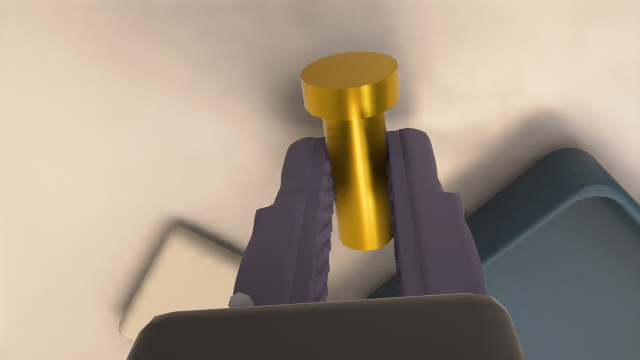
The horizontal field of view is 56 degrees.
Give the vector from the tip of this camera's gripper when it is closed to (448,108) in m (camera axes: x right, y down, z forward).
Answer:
(0.028, -0.016, 0.014)

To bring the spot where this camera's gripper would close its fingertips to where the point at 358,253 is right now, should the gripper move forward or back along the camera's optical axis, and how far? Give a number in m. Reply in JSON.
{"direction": "forward", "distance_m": 0.040}

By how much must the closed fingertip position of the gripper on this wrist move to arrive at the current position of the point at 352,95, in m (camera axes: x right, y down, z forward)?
(-0.004, -0.014, -0.030)

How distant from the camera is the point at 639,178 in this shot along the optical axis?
189 millimetres

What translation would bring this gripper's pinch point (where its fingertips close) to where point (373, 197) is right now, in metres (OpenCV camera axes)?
(0.003, 0.010, -0.010)

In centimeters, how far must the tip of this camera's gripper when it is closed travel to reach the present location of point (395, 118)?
2.5

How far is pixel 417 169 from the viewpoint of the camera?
0.459 ft

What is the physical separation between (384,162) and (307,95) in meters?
0.028

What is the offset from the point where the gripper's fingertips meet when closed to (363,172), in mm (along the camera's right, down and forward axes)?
(0, 3, -14)

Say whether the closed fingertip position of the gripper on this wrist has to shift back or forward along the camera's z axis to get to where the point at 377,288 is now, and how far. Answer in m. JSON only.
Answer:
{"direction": "forward", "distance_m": 0.042}

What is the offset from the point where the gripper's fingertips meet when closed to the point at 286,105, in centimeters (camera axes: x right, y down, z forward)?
(-2.1, -1.7, 1.7)

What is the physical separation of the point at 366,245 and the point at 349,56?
0.167 ft

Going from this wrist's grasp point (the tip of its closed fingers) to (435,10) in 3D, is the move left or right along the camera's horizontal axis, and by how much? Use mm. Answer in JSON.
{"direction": "right", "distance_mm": 21}

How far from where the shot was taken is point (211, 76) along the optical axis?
0.599 feet

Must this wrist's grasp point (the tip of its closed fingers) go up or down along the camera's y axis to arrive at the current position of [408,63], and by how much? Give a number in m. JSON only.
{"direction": "up", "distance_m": 0.029}

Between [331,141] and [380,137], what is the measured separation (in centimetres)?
1.2

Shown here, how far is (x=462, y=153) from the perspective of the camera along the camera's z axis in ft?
0.620

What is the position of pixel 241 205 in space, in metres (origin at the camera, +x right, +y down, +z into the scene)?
(-0.026, 0.009, 0.202)

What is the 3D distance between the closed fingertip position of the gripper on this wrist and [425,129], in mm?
30

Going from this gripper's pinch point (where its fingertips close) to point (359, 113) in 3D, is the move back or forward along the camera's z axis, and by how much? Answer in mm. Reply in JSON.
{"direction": "back", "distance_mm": 27}
